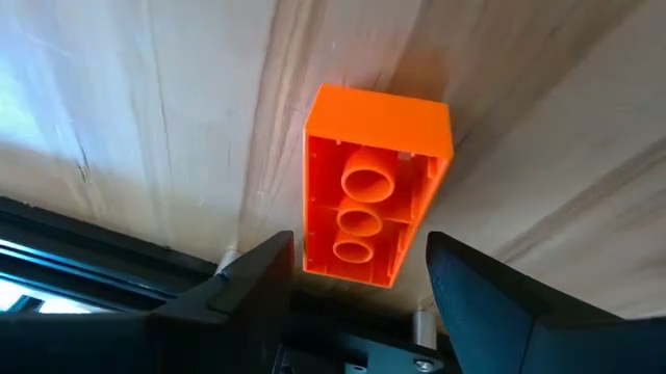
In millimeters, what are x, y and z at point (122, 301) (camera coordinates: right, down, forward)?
(-131, 68, 205)

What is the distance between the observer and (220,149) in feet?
0.380

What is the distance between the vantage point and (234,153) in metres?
0.116

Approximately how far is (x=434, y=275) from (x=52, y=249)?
0.596 feet

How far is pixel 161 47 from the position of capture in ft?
0.297

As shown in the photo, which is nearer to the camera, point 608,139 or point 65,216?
point 608,139

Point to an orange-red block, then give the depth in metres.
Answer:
[376, 156], 0.080 metres

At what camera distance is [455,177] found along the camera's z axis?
107 millimetres

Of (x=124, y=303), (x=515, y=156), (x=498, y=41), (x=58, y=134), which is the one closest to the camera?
(x=498, y=41)

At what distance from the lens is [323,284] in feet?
0.584

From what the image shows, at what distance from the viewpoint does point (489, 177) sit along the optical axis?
0.104 metres

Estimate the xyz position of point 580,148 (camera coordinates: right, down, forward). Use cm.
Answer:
(6.7, -1.2, 9.1)

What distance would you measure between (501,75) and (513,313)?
0.177 ft

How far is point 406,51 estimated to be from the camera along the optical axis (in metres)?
0.080

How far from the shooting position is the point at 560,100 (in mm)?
82

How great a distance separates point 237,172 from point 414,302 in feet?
0.376

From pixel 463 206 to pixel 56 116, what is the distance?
0.480 ft

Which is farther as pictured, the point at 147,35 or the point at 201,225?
the point at 201,225
